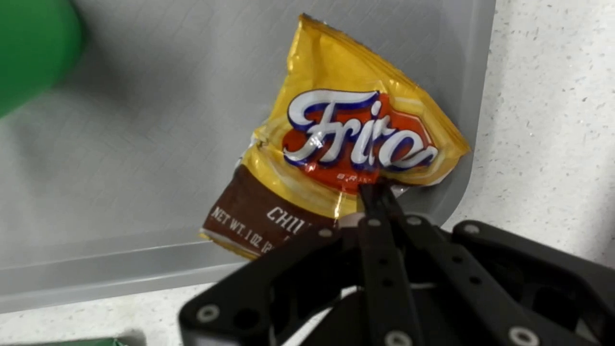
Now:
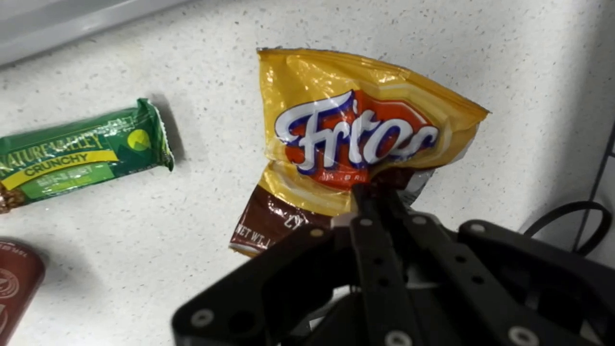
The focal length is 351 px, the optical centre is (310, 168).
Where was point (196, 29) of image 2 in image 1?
[190, 287]
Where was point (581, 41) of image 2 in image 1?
hidden
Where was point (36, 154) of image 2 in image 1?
out of view
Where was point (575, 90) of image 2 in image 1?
out of view
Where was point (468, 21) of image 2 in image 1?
hidden
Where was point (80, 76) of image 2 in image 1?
[67, 310]
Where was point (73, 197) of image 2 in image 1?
out of view
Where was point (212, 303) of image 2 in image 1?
on the gripper
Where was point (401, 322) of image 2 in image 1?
on the gripper
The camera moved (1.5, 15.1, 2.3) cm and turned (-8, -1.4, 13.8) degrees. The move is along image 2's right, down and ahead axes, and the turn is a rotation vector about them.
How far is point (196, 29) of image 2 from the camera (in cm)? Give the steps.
In image 1: (190, 287)
Lens distortion: small
Corrected for the turn = (190, 287) rotated by (8, 1.4, -13.8) degrees = (229, 257)
Parallax in y = 257 - 29 = 228 px
Pixels from centre = 257 - 168 = 89 px
Depth = (focal length · move down - pixels from centre · move ahead) / parallax = (351 · 15.1 - 89 · 2.3) / 228 = (5300.1 - 204.7) / 228 = 5095.4 / 228 = 22.3 cm
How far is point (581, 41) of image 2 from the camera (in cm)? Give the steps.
In image 1: hidden, so can't triangulate
Estimated depth ≈ 29.4 cm
